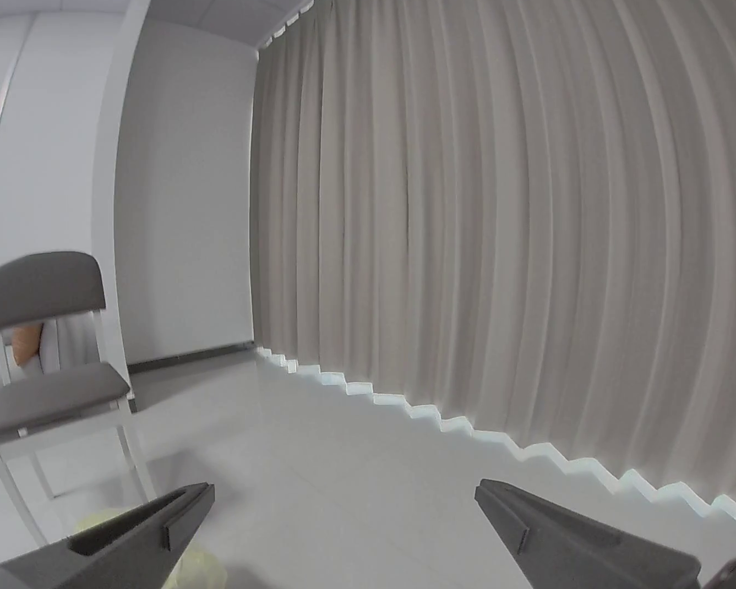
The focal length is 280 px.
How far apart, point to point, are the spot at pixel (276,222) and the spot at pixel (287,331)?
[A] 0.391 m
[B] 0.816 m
B
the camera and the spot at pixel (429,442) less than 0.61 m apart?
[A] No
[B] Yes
A
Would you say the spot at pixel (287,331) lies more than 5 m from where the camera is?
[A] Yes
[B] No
B
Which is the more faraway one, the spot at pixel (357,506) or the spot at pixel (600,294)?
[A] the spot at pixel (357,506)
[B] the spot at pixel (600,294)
B
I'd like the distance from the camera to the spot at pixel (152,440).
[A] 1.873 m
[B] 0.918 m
B
